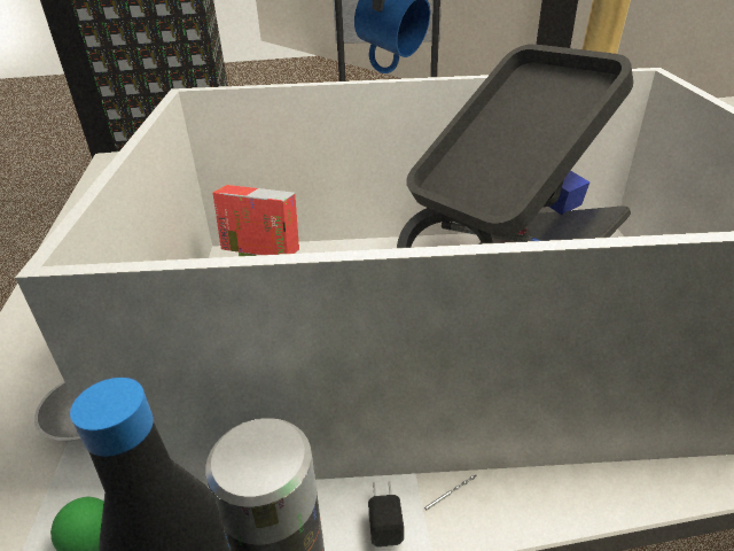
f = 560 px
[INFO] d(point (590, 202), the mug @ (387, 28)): 397mm
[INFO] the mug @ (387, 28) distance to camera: 841mm
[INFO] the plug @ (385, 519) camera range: 412mm
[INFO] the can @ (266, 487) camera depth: 329mm
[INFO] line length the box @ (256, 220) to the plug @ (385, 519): 352mm
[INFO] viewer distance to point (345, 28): 2208mm
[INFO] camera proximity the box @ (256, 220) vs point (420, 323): point (420, 323)
